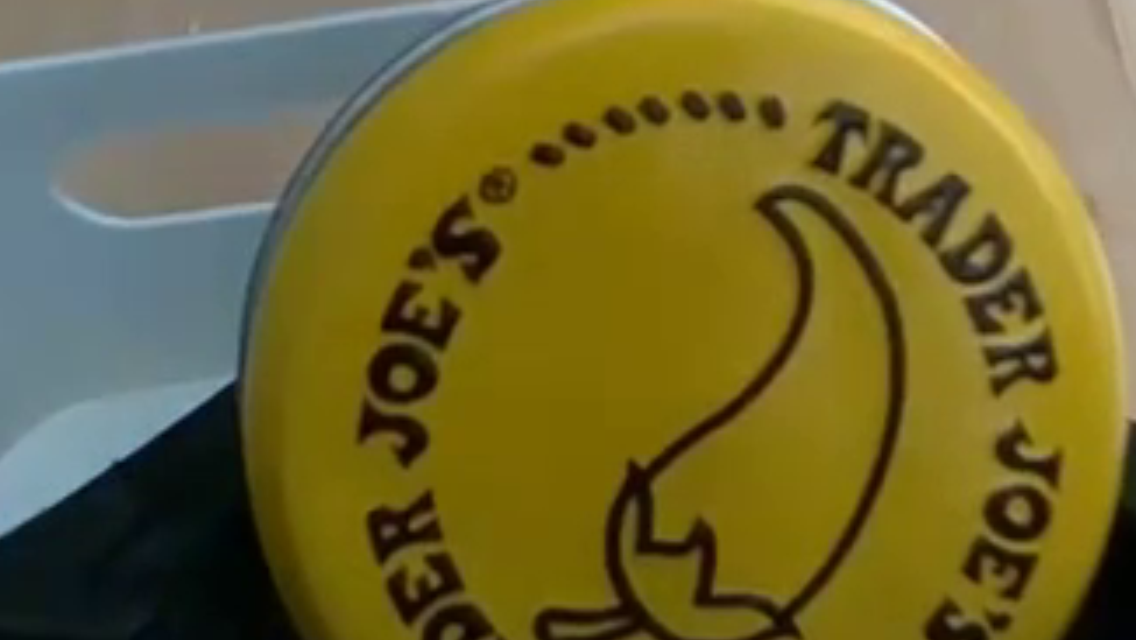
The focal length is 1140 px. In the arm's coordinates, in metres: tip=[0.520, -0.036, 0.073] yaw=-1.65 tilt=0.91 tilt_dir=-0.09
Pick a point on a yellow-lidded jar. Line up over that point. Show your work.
Yellow-lidded jar: at (676, 382)
Spot straight below the gripper: (595, 373)
Offset right in the image: about 0.000 m
Offset up in the image: about -0.017 m
Image right, in the arm's axes = (cos(yaw), sin(yaw)) = (cos(-1.65), sin(-1.65)) = (-0.079, -0.997)
Image up, in the arm's axes = (-sin(yaw), cos(yaw)) = (0.997, -0.079)
Move = offset right * image right + offset up * image up = 0.000 * (-0.079, -0.997) + (-0.017) * (0.997, -0.079) = (-0.017, 0.001) m
Goal = tip + move = (0.520, -0.036) + (-0.017, 0.001) = (0.503, -0.035) m
Distance to move = sqrt((-0.017)^2 + 0.001^2) = 0.017 m
Lined up to begin with (within 0.02 m)? 0.017 < 0.02, so yes
